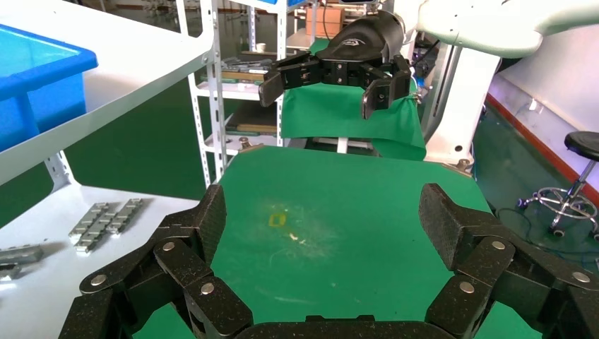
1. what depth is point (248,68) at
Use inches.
60.6 inches.
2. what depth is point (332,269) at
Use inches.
19.5 inches.
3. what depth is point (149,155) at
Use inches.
82.9 inches.
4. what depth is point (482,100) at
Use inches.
63.3 inches.
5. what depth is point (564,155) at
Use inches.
90.4 inches.
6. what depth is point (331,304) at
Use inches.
17.5 inches.
